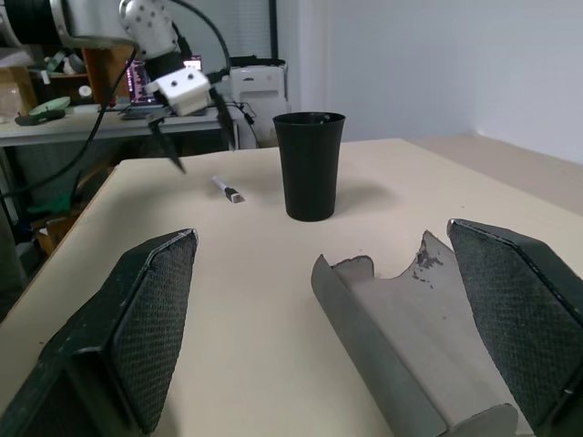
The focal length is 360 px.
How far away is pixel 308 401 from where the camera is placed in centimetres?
20.9

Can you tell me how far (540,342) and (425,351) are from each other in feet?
0.624

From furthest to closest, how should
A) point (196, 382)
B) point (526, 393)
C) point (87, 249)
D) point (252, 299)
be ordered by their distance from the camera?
1. point (87, 249)
2. point (252, 299)
3. point (196, 382)
4. point (526, 393)

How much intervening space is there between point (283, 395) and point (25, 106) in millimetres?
1659

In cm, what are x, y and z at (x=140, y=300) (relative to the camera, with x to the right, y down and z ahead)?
(-2.7, 1.5, 6.5)

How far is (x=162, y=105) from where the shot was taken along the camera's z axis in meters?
0.398

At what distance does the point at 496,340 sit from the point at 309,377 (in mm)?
165

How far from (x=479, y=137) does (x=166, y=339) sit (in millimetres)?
860

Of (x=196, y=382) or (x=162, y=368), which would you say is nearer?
(x=162, y=368)

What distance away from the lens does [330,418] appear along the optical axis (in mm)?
198

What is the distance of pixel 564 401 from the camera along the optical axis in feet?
0.203

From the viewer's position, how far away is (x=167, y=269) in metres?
0.078

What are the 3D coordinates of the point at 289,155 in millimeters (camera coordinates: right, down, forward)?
(1, -67, 390)

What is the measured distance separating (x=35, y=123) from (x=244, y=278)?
4.472 ft

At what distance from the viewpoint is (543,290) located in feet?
0.211

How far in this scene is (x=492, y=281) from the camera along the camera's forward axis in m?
0.080

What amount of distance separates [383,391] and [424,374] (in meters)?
0.038

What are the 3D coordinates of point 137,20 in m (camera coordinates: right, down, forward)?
(-0.157, -0.204, 0.370)

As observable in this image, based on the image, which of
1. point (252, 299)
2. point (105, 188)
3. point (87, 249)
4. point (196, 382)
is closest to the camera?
point (196, 382)

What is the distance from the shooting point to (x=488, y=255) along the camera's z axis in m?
0.081

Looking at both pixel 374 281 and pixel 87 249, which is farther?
pixel 87 249

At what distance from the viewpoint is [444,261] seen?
28.2cm

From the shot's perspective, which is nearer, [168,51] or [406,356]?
[406,356]
